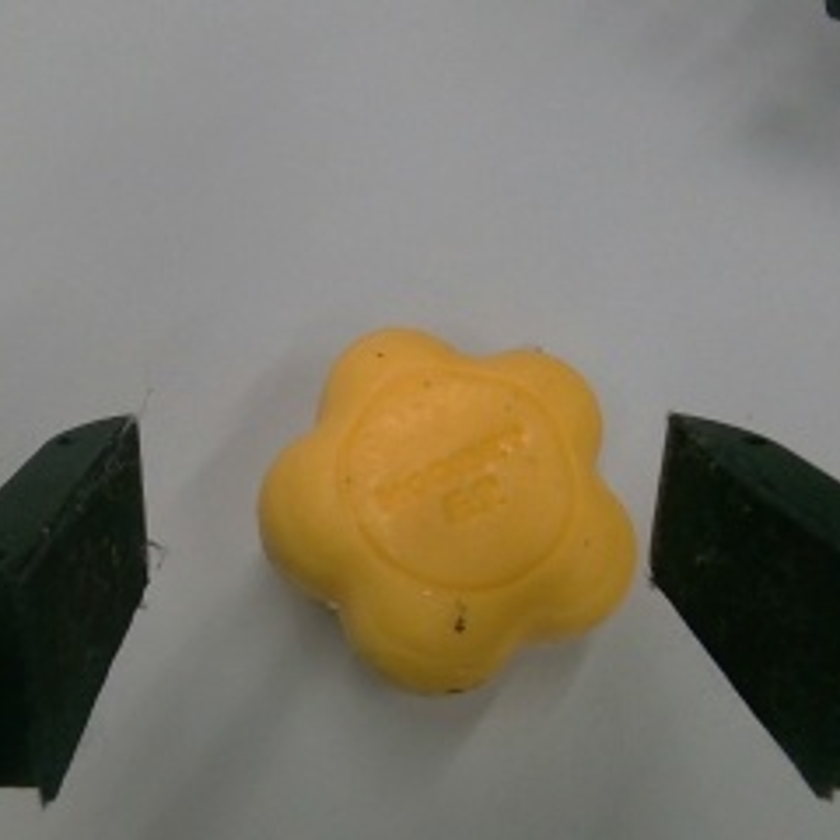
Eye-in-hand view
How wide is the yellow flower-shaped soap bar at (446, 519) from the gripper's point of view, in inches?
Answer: It's about 2 in across.
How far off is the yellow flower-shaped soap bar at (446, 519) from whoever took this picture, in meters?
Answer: Roughly 0.12 m.
